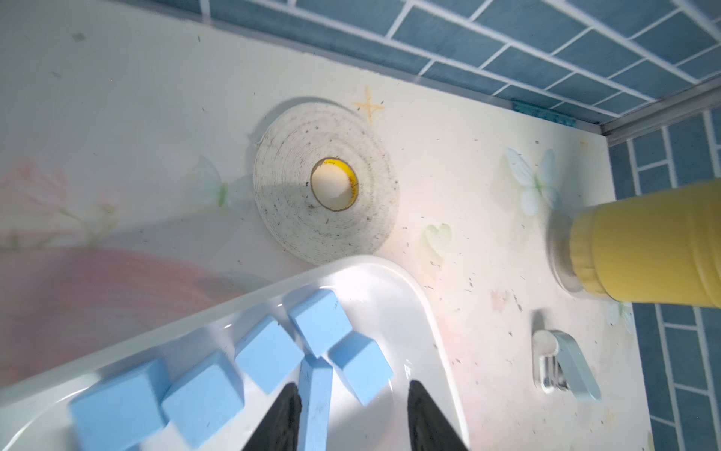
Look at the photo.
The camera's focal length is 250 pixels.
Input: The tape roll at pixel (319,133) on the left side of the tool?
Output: Yes.
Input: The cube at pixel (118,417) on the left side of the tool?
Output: Yes.
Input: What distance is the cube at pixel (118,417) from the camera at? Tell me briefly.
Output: It's 12.1 cm away.
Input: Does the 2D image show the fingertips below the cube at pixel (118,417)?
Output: No.
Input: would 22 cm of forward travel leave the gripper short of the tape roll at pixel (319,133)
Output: No.
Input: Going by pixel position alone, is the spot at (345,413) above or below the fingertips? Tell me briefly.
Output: In the camera image, the spot at (345,413) is below the fingertips.
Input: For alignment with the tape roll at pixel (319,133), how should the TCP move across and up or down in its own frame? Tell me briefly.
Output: You'd move 2.7 cm to the left and 6.8 cm up.
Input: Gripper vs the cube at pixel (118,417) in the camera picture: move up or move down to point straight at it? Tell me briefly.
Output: Go down to aim at the cube at pixel (118,417).
